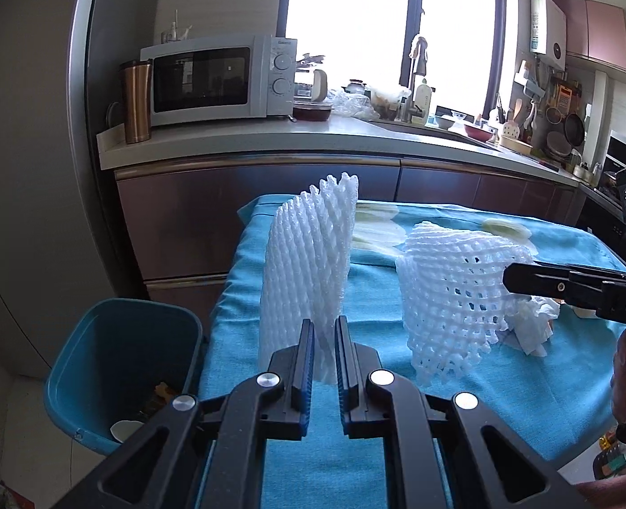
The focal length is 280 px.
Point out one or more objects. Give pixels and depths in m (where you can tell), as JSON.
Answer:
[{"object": "counter", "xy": [275, 141], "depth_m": 0.563}, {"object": "microwave", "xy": [221, 83], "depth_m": 0.604}, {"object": "blue bin", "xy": [114, 369], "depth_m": 0.302}, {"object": "white foam fruit net", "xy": [308, 275]}]

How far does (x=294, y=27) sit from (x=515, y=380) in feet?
4.468

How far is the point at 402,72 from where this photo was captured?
1.132 m

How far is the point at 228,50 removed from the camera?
0.547 m

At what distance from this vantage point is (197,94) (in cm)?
61.1

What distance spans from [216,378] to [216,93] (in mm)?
710

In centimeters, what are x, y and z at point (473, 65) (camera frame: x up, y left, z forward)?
(117.4, -97.8, 117.8)

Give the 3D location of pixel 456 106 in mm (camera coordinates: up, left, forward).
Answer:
(901, -860, 1320)

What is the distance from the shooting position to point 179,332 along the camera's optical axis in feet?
1.036

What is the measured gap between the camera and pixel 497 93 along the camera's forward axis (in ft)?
4.158

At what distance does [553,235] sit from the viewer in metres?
0.429

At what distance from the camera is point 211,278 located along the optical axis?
72.2 cm

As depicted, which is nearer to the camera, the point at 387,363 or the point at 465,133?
the point at 387,363

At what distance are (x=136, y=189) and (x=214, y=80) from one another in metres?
0.352

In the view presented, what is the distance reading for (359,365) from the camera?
0.087m

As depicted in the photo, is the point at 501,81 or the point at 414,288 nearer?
the point at 414,288

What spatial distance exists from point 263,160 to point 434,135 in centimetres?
89.0

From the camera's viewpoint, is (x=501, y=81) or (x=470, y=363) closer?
(x=470, y=363)
